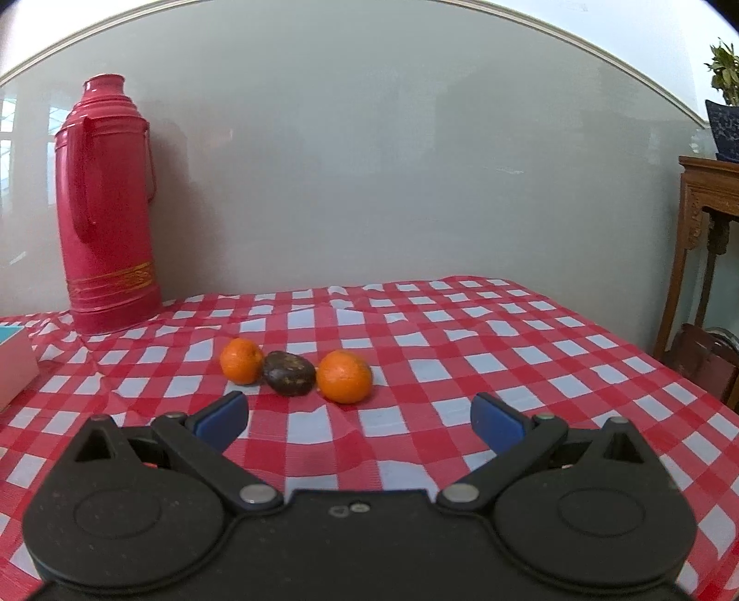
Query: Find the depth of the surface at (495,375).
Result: It's roughly 28.7 cm from the lens.
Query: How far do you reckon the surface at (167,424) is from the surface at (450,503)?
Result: It's about 7.3 cm.
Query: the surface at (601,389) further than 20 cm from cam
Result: yes
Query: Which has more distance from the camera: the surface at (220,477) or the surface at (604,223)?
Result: The surface at (604,223) is farther.
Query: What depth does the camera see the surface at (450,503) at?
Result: That's 5.4 cm.
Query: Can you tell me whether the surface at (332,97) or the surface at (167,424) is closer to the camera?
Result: The surface at (167,424), I think.
